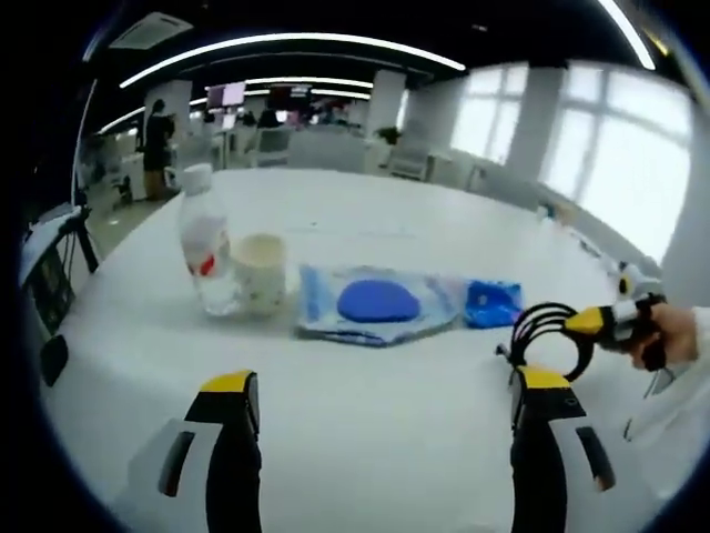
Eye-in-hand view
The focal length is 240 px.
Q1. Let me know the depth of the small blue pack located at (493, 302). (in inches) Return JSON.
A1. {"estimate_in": 13.9}

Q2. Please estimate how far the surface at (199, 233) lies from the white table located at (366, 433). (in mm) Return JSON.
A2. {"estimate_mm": 248}

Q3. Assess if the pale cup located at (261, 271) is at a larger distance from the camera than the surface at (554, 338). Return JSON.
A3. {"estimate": false}

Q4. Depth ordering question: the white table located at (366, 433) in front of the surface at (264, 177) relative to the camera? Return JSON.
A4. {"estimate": true}

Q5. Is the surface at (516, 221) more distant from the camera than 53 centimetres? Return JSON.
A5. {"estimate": true}

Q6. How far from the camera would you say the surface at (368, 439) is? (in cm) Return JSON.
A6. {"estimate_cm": 17.2}

